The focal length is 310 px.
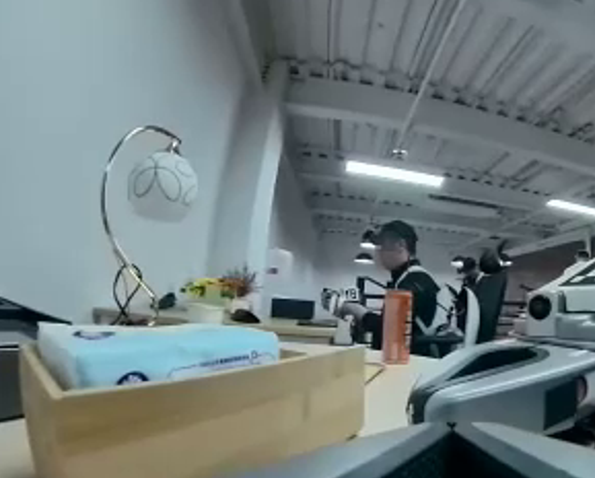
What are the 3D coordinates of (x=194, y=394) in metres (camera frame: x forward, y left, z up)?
(0.150, 0.054, -0.072)

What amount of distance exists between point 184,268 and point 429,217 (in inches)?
150.27

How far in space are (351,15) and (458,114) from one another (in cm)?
152.8

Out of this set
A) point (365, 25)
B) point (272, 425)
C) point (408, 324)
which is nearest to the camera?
point (272, 425)

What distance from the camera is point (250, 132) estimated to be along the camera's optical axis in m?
3.132

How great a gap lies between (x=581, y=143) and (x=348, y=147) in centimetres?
322.0

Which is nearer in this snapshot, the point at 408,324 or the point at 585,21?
the point at 408,324

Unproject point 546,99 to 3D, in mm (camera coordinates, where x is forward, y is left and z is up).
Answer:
(2427, -2399, 1600)

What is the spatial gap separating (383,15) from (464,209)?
334.7cm

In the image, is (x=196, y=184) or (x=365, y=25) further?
(x=365, y=25)

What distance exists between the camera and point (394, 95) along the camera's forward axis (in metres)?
3.141

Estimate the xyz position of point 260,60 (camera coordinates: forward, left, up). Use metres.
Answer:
(2.964, 0.442, 1.650)

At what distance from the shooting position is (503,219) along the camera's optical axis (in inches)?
171.59

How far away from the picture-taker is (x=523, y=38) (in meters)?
1.916

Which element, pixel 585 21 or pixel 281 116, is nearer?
pixel 585 21

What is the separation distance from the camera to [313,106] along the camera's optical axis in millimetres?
3275

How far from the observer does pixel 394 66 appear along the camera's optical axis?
2.865m

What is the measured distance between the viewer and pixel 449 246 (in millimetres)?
4680

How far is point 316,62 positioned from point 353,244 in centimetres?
299.4

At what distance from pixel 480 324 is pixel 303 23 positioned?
2.857 meters

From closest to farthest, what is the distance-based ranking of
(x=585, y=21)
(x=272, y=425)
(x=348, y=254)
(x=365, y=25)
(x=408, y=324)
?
(x=272, y=425), (x=408, y=324), (x=585, y=21), (x=365, y=25), (x=348, y=254)

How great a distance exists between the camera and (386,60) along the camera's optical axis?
281.1 cm

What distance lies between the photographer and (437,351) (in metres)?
1.277
